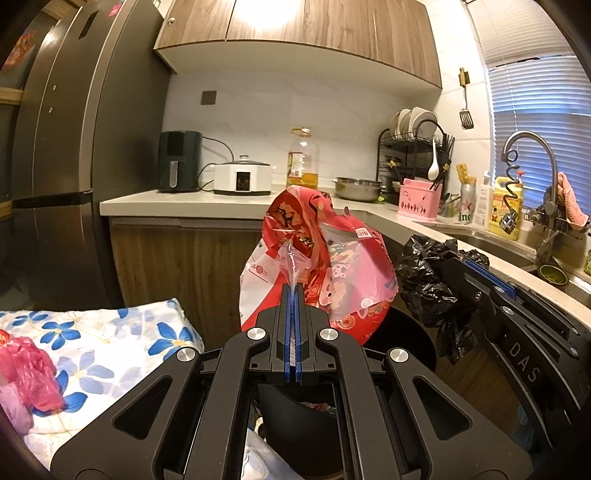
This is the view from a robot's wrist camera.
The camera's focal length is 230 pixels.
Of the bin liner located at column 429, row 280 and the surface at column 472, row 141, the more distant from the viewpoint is the surface at column 472, row 141.
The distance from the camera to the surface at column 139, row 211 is 63.6 centimeters.
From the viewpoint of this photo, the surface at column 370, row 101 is 117.3 centimeters away.
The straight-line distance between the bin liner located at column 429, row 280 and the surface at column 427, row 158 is 117.3 centimeters.
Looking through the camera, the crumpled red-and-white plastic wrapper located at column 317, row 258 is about 13.4 centimeters away.
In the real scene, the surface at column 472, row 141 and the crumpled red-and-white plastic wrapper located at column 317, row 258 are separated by 113.3 centimeters, point to point.
